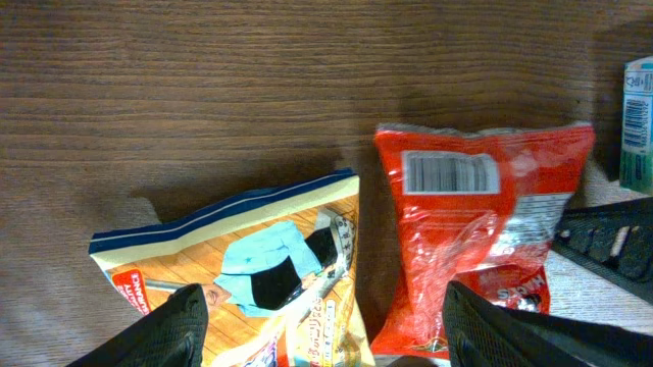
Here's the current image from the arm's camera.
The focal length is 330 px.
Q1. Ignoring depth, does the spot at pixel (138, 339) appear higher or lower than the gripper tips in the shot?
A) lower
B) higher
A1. A) lower

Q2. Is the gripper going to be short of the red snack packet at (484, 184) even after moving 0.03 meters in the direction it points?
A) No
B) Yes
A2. B) Yes

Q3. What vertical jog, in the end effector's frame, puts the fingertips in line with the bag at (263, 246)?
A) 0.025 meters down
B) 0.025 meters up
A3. A) 0.025 meters down

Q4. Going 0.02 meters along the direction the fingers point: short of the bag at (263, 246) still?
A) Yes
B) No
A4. A) Yes

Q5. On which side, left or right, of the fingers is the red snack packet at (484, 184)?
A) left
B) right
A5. B) right

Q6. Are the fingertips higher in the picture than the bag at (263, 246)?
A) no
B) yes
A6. A) no

